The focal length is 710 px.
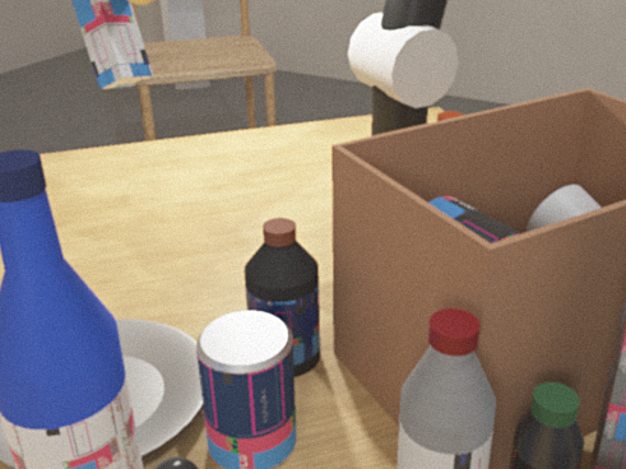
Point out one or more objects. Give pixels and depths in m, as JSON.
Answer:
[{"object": "bottle", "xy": [56, 360], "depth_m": 0.395}, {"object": "can", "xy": [247, 391], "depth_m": 0.526}]

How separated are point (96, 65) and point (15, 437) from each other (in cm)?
46.3

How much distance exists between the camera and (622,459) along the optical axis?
503 mm

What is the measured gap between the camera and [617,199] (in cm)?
71.0

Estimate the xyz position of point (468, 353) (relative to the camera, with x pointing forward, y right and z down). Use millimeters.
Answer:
(419, 92, 70)

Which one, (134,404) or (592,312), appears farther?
(134,404)

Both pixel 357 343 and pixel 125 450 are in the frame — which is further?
pixel 357 343

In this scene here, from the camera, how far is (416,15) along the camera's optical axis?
923 mm

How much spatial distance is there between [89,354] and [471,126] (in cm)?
40.5

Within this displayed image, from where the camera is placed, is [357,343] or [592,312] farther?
[357,343]

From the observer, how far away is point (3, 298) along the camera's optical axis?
0.39 metres

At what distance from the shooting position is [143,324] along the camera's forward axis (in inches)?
28.46

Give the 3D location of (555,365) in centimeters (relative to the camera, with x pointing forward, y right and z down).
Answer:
(53.0, 18.0, 9.7)

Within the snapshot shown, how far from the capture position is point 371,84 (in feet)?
3.29

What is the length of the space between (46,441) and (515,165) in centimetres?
49.5

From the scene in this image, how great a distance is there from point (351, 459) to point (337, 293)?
149 millimetres

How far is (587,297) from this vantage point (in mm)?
512

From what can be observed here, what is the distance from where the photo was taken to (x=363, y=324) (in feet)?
2.05
